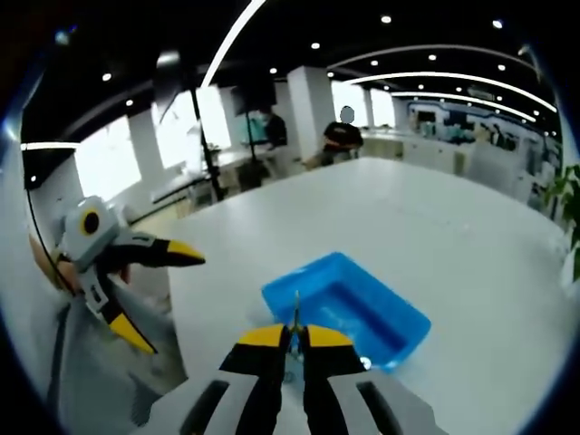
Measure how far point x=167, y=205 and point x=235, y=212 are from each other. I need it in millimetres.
4001 millimetres
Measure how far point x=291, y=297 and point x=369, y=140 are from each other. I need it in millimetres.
3622 millimetres
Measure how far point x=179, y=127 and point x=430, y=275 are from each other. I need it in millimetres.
4379 millimetres
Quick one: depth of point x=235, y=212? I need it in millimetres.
605 millimetres
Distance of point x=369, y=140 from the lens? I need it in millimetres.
3064 millimetres
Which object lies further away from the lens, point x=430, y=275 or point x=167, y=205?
point x=167, y=205
